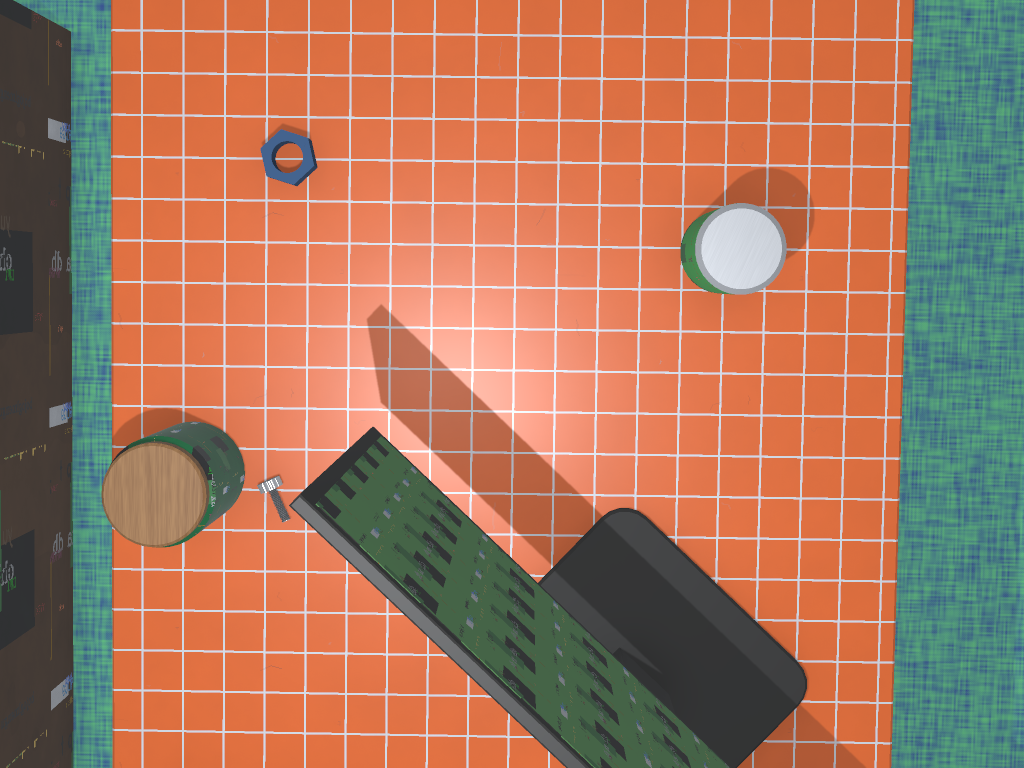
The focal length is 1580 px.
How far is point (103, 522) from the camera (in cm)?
218.9
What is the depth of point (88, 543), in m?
2.191
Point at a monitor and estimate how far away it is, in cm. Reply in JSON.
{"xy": [545, 642], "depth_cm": 96.2}
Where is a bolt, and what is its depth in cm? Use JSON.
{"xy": [275, 497], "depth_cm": 126.1}
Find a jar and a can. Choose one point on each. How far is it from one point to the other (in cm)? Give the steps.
Jar: at (172, 484), depth: about 113.0 cm
Can: at (734, 249), depth: about 113.6 cm
Gap in the image plane: about 43.7 cm
Depth gap = 113.6 - 113.0 = 0.6 cm
Total distance = sqrt(gap in the image plane^2 + depth gap^2) = sqrt(43.7^2 + 0.6^2) = 43.7 cm
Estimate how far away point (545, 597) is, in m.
1.106
